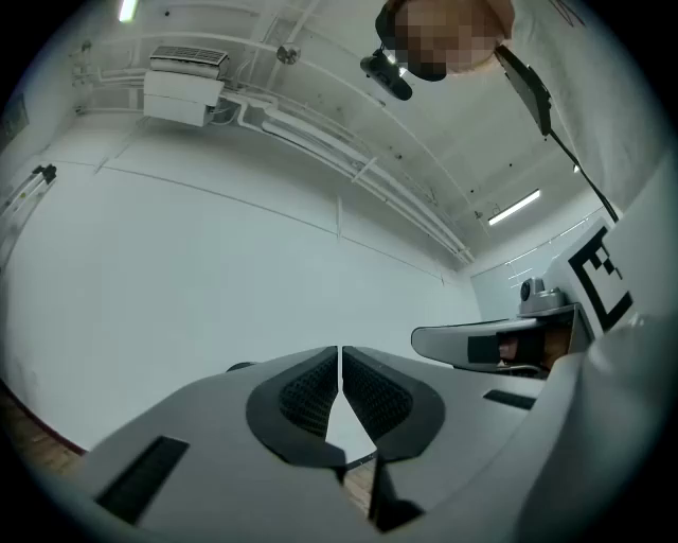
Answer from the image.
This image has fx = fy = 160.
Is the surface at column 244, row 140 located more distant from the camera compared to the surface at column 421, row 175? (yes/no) No
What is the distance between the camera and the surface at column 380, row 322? 1.39 m
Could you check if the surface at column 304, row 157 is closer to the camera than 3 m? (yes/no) Yes
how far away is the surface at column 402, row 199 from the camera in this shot 1.78 m
